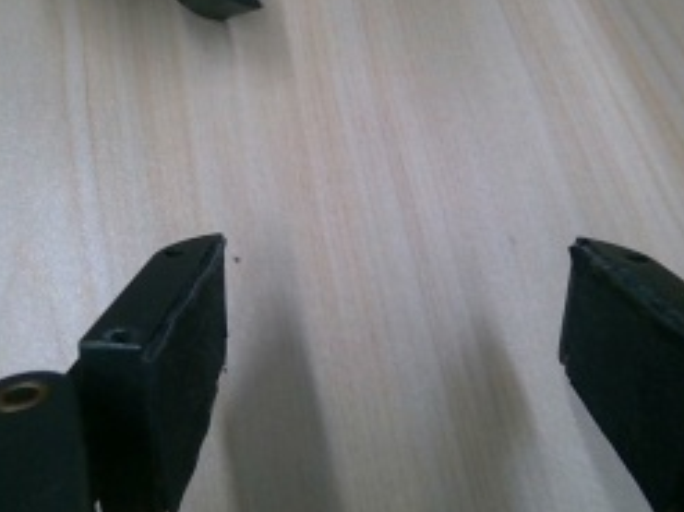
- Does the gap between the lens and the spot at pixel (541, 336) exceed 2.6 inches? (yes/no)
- yes
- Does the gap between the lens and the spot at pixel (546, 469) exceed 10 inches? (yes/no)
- no
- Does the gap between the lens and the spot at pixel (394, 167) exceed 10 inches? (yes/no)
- no
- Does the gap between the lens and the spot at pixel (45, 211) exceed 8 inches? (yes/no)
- no
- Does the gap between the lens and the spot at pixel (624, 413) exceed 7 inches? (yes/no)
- no
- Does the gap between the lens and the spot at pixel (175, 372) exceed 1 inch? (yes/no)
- yes
